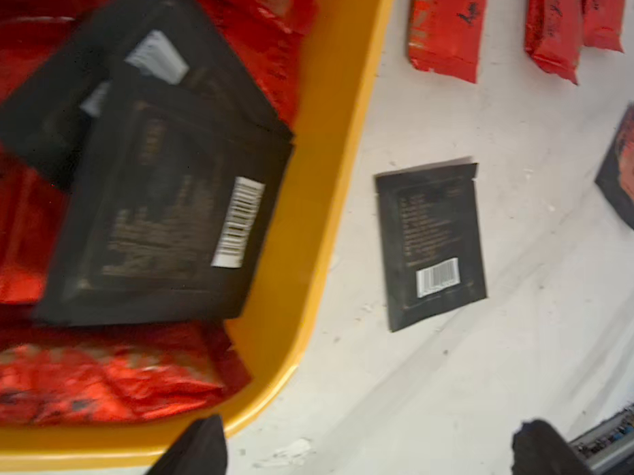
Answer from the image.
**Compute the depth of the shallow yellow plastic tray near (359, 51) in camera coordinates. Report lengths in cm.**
18.4 cm or so.

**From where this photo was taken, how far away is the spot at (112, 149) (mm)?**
I'd say 152 mm.

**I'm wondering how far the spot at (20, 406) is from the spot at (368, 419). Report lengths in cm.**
About 18.2 cm.

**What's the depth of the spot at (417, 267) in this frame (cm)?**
The spot at (417, 267) sits about 28.0 cm away.

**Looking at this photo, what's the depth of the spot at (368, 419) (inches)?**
Depth: 11.1 in.

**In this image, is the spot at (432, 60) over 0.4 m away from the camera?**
No

